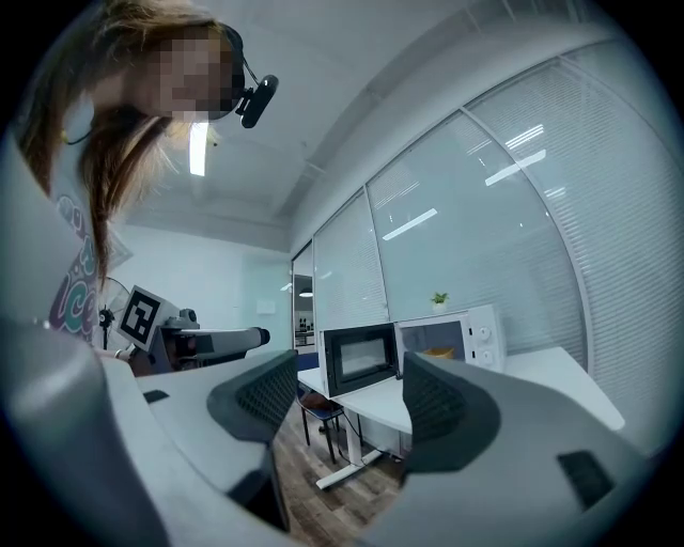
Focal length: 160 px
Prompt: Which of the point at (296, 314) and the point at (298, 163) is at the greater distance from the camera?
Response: It's the point at (296, 314).

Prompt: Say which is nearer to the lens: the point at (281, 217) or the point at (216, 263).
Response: the point at (216, 263)

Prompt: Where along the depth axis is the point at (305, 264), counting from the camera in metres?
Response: That's 2.60 meters.

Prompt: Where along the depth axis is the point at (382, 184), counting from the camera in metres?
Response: It's 1.31 meters away.

